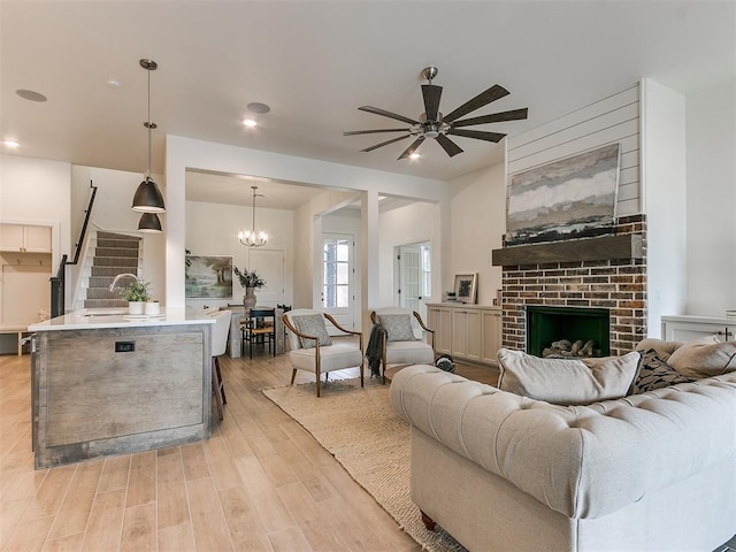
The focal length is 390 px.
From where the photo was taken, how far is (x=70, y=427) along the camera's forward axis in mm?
2641

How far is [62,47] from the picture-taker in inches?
115

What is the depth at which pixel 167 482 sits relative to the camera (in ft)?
7.82

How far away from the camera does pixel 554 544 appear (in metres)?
1.19

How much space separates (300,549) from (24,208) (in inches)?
259

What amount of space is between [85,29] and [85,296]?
530cm

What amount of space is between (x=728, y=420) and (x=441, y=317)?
493 cm

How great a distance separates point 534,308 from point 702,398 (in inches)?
127

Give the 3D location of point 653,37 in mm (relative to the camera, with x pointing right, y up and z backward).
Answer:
(2121, 1771, -2863)

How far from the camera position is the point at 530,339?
456cm

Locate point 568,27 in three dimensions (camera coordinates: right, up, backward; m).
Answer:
(1.42, 1.76, -2.73)

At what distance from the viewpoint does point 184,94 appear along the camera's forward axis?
3.59m

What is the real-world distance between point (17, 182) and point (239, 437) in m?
5.51

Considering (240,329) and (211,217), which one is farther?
(211,217)

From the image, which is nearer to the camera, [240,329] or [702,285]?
[702,285]

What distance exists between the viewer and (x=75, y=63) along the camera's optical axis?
3.13 m

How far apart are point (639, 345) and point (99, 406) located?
3.66m

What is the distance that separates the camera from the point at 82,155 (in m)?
5.45

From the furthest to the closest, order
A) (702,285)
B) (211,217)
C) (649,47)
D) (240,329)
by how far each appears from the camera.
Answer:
1. (211,217)
2. (240,329)
3. (702,285)
4. (649,47)

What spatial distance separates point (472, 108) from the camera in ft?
9.69

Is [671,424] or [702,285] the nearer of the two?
[671,424]

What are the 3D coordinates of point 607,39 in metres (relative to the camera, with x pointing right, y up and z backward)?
(1.79, 1.76, -2.88)

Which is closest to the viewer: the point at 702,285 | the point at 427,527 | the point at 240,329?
the point at 427,527
